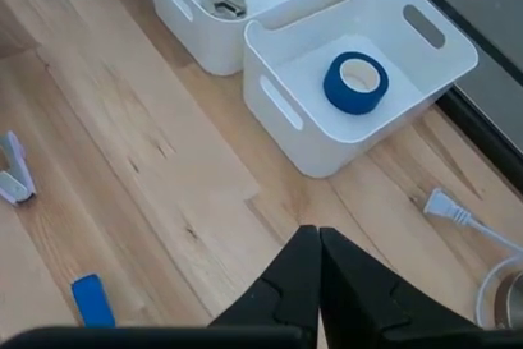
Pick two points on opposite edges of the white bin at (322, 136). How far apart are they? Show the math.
True size ≈ 20.9 cm
Edges: (259, 121), (429, 2)
Apparent size = √((429 − 259)² + (121 − 2)²) = 208 px
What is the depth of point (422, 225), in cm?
38.7
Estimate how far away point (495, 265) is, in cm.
38.3
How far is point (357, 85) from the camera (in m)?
0.415
